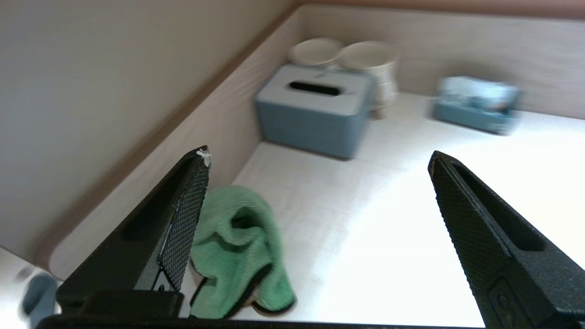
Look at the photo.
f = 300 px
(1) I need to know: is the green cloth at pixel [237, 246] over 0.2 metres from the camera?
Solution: Yes.
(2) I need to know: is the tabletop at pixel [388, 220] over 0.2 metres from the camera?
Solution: Yes.
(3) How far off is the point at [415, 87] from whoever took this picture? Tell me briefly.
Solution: The point at [415, 87] is at a depth of 0.562 metres.
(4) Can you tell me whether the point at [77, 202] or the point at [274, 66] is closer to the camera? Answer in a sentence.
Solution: Of the point at [77, 202] and the point at [274, 66], nearest the camera position is the point at [77, 202].
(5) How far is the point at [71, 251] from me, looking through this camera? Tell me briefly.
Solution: The depth of the point at [71, 251] is 0.247 metres.
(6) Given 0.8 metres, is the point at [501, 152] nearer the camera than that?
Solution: Yes.
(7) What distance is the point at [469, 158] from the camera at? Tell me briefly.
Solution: The depth at the point at [469, 158] is 0.453 metres.
